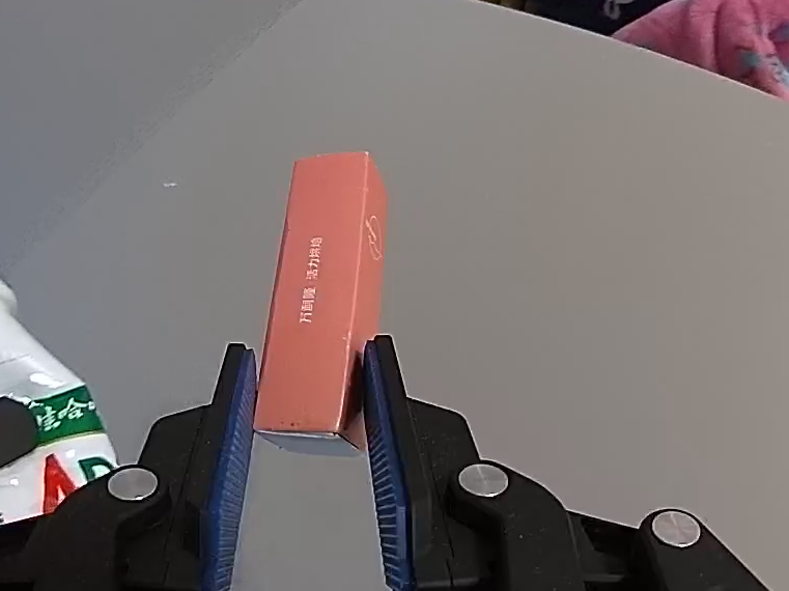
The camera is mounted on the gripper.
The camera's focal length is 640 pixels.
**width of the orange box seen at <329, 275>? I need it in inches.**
0.9

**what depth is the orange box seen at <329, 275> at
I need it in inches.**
5.1

